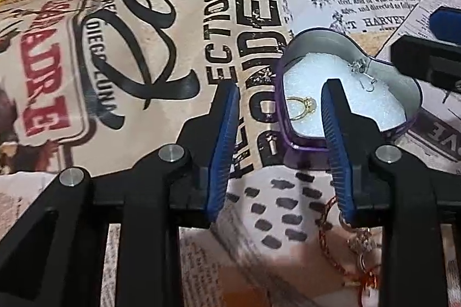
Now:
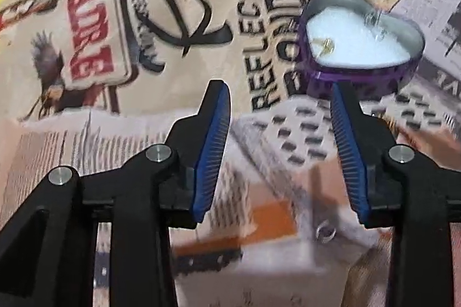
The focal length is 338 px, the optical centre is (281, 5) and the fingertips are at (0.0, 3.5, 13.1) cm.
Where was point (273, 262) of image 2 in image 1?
out of view
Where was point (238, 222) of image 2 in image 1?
[209, 305]
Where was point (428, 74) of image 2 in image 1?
[423, 128]
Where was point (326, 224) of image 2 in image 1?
out of view
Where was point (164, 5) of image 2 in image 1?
[124, 46]
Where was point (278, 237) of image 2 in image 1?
out of view
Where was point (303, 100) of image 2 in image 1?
[279, 170]
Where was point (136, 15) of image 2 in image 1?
[92, 59]
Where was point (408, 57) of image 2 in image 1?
[402, 112]
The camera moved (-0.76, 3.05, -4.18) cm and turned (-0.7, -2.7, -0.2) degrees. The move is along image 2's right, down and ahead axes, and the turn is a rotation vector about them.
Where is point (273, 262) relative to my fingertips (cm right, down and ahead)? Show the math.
Match in image 1: out of view, so can't triangulate
Depth by eye ≈ 14.7 cm
Right of the camera ≈ -0.5 cm
Down from the camera ≈ 14.3 cm
From the fingertips = (right, down, depth) − fingertips = (-0.5, 14.3, 14.7) − (0.0, 3.5, 13.1) = (-0.5, 10.8, 1.6) cm
If I closed now, would that point be between the fingertips? no
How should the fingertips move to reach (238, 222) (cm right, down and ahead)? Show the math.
Match in image 1: (209, 305)
Lens distortion: too large to triangulate
Depth by eye ≈ 16.9 cm
Right of the camera ≈ -2.5 cm
Down from the camera ≈ 12.9 cm
From the fingertips = (right, down, depth) − fingertips = (-2.5, 12.9, 16.9) − (0.0, 3.5, 13.1) = (-2.5, 9.4, 3.8) cm
If I closed now, would that point be between the fingertips? no
